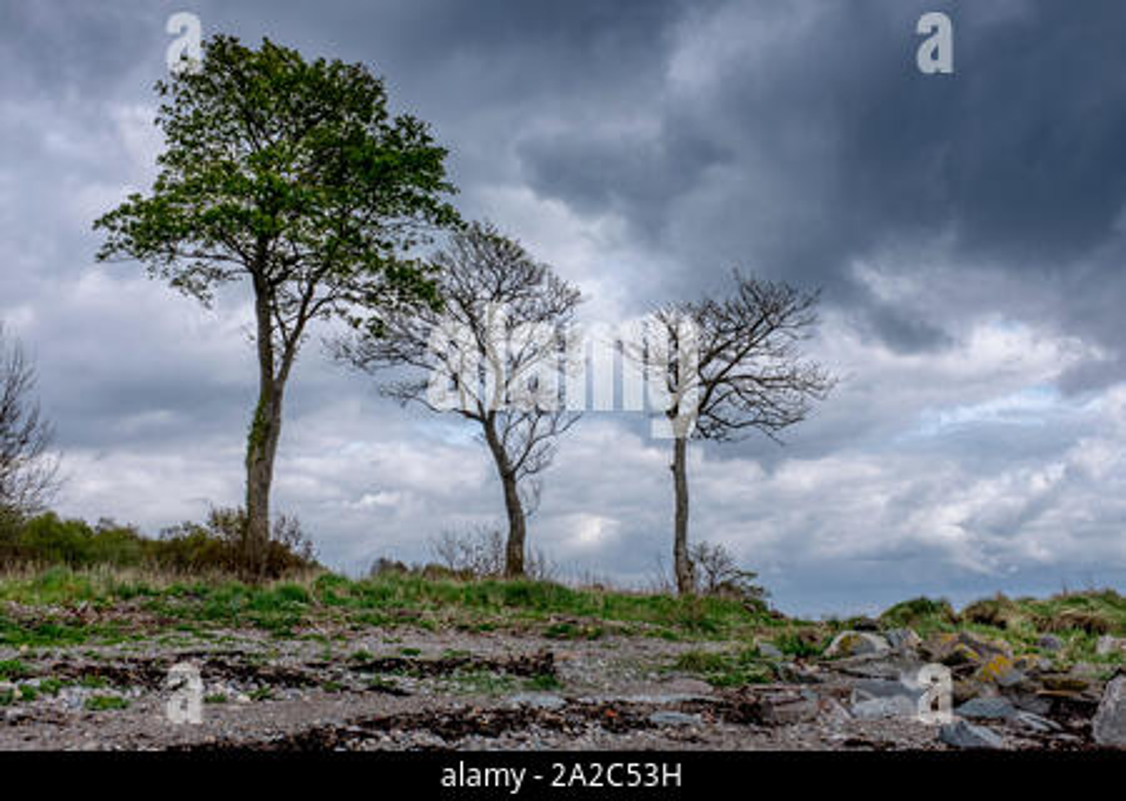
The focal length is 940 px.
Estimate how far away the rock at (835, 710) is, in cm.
936.7
